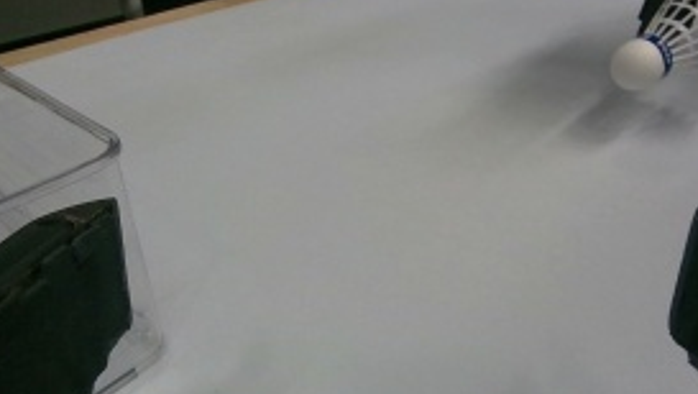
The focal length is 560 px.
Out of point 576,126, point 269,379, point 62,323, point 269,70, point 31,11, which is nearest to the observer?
point 62,323

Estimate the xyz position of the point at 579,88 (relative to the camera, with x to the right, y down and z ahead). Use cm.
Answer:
(15.6, -7.3, 37.5)

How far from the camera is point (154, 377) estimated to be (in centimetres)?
17.6

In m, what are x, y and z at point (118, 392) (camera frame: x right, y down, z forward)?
(-0.072, 0.061, 0.171)

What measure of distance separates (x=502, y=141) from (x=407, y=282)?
0.131 meters

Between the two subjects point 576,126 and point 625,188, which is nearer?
point 625,188

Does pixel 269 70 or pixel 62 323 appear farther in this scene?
pixel 269 70

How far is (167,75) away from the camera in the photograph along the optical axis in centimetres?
37.8

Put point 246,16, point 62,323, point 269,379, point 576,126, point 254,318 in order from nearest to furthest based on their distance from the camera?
point 62,323
point 269,379
point 254,318
point 576,126
point 246,16

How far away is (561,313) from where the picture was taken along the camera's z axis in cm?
20.3

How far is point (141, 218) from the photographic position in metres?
0.244

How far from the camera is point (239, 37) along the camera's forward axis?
1.465ft

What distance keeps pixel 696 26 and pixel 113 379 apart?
1.031 feet

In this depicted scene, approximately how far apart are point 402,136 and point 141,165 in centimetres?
14.0

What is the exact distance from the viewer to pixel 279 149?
29.9 cm

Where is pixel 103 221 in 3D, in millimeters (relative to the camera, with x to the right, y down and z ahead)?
(-37, 4, 83)

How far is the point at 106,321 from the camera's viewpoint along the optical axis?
0.273 ft

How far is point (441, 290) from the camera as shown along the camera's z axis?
0.212 m

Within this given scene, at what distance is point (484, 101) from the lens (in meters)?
0.356

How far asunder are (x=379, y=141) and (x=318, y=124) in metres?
0.040

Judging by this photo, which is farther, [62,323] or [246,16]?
[246,16]

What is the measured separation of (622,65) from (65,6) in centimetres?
161.3

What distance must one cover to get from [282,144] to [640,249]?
181 mm
